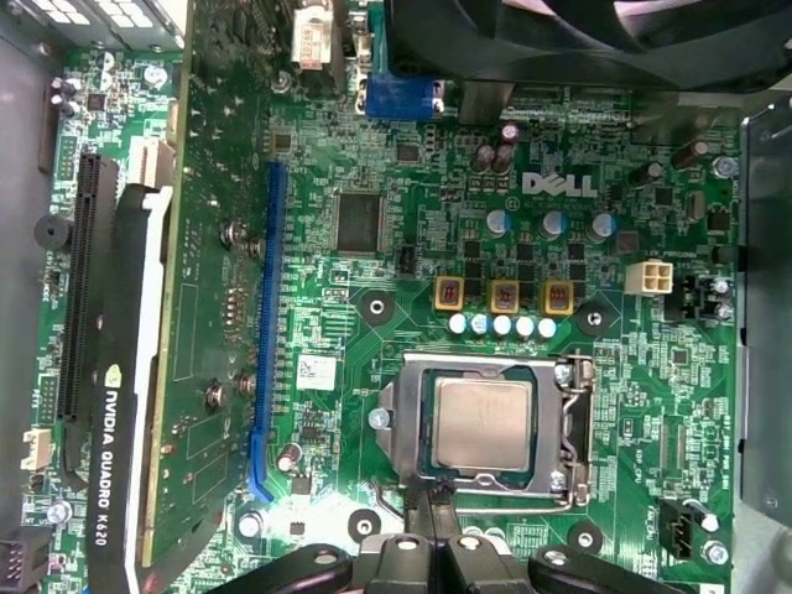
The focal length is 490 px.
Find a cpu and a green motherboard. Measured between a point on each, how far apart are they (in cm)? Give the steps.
Cpu: at (483, 425), depth ≈ 16.3 cm
Green motherboard: at (408, 173), depth ≈ 17.3 cm
Offset in the image plane ≈ 8.9 cm
Depth offset = 17.3 - 16.3 = 1.0 cm
Total distance = √(offset in the image plane² + depth offset²) = √(8.9² + 1.0²) = 9.0 cm
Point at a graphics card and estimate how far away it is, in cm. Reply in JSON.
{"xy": [125, 410], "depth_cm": 9.9}
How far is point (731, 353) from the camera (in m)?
0.168
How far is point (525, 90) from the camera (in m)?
0.172
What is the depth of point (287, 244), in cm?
17.3
